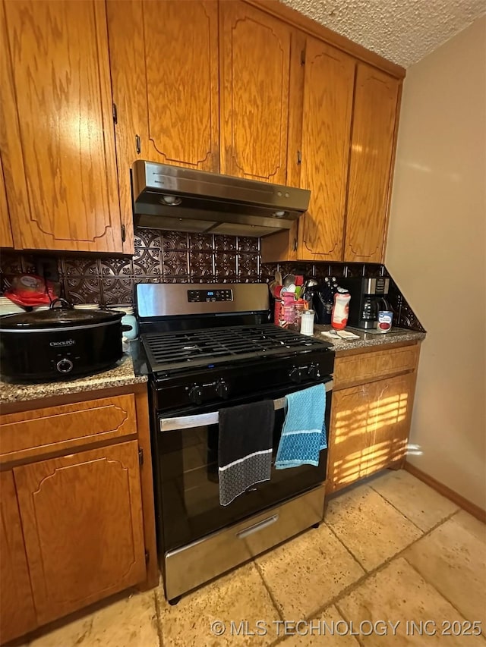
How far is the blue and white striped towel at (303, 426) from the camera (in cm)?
116.7
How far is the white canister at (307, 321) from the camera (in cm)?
145.0
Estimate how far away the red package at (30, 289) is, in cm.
119.0
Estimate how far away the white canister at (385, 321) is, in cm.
160.6
